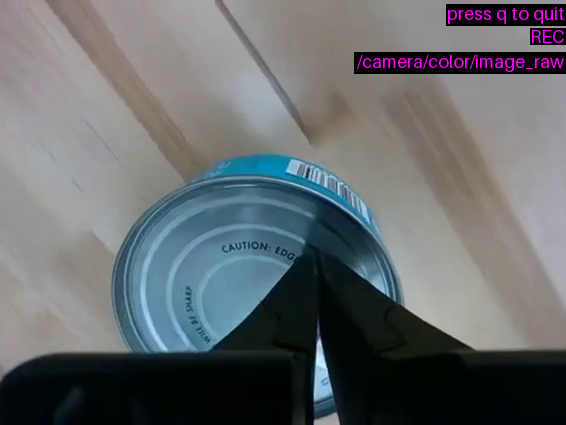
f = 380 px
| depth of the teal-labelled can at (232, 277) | 11.5 cm |
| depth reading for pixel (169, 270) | 11.5 cm |
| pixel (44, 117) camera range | 11.9 cm |
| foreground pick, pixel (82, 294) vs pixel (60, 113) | Pixel (60, 113) |
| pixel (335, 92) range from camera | 10.9 cm |
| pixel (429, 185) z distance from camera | 11.7 cm |
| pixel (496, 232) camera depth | 12.1 cm |
